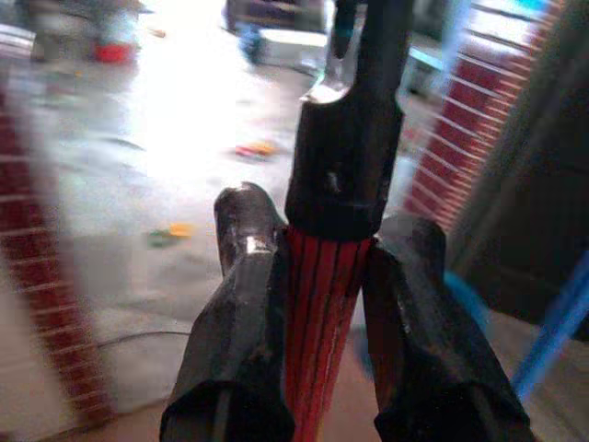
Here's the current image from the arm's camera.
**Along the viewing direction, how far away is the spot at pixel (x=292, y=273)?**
9.0 centimetres

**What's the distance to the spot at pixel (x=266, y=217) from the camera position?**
9.2 centimetres

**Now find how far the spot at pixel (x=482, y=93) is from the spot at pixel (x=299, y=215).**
95.7 centimetres

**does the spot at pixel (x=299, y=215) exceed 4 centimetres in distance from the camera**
yes

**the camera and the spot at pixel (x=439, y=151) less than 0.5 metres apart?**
no

